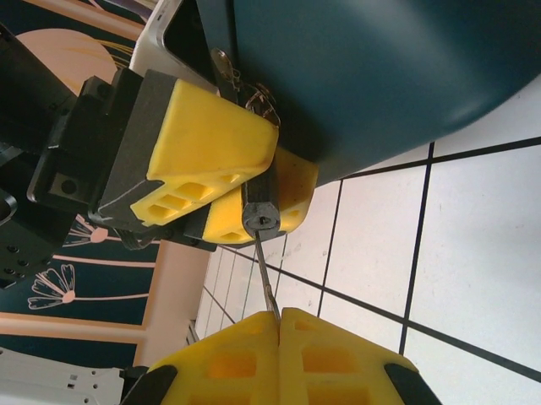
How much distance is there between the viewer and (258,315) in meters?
0.085

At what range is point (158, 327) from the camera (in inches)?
30.69

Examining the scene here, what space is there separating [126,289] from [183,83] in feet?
2.474

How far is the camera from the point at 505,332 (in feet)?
0.478

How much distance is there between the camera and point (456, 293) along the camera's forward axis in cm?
17.2

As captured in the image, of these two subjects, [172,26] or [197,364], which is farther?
[172,26]

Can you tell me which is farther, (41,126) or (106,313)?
(106,313)

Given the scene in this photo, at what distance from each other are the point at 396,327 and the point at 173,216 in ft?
0.508

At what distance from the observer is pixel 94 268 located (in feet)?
2.420

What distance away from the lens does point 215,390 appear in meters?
0.058

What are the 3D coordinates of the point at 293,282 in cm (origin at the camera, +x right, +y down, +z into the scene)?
(2.4, 7.9, 34.6)

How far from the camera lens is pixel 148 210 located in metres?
0.125

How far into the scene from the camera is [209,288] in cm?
70.5

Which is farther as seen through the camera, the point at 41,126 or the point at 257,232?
the point at 41,126

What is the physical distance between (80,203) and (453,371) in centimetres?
19.4

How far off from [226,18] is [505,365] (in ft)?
0.572

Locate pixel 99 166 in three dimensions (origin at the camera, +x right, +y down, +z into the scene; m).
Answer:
(-0.075, -0.017, 0.146)
